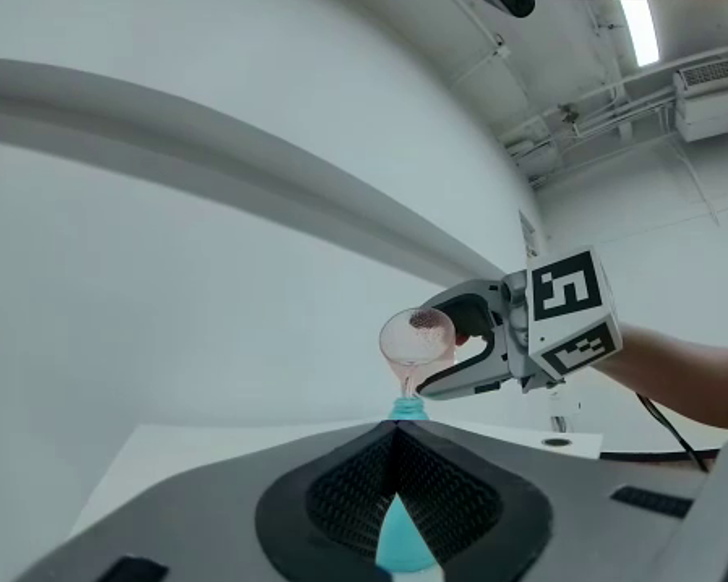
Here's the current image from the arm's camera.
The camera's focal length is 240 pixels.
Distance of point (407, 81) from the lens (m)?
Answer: 1.139 metres
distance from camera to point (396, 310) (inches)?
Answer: 37.7 inches
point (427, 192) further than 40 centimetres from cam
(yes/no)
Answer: yes
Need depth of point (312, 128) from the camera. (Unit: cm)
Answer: 68.6 centimetres
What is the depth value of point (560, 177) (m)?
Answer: 2.234 metres
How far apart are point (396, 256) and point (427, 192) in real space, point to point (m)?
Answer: 0.309 metres
